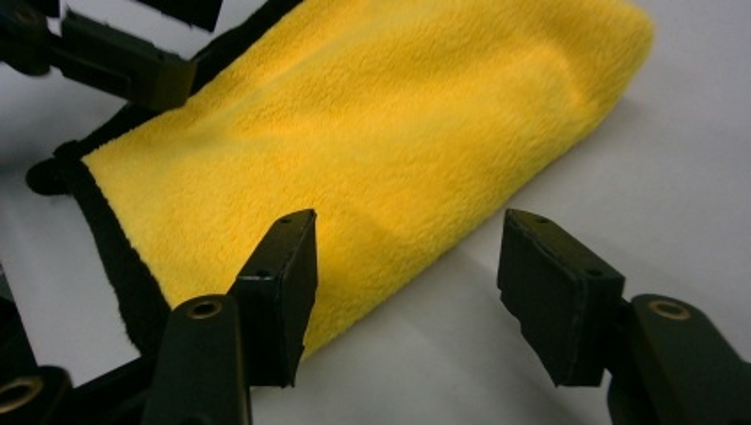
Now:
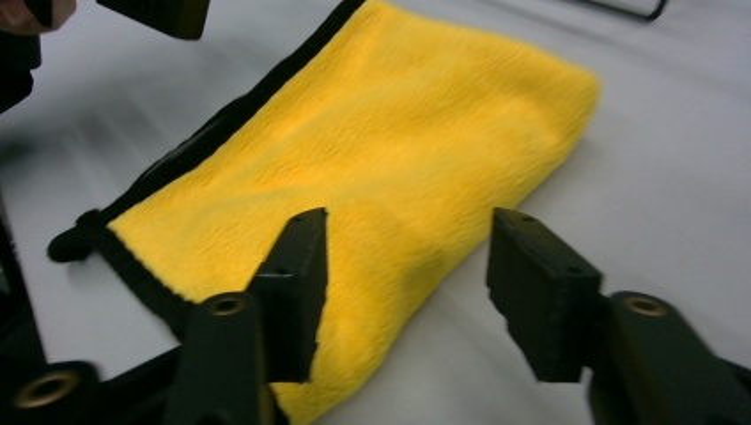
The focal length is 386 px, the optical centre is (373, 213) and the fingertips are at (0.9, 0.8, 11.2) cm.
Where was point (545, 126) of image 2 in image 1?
[572, 80]
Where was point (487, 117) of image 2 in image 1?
[505, 64]
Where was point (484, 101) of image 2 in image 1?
[504, 43]
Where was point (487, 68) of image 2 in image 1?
[513, 1]
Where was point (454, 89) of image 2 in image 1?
[470, 24]
